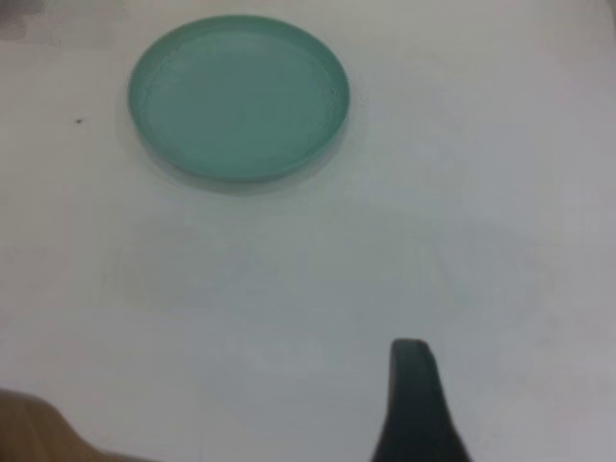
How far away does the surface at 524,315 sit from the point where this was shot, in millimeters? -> 469mm
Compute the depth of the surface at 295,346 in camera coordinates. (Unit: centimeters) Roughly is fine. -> 44cm
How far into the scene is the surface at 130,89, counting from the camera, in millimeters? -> 551mm
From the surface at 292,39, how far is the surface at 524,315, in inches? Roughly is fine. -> 14in
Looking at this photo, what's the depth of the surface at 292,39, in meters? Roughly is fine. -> 0.60m
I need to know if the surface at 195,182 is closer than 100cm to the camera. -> yep
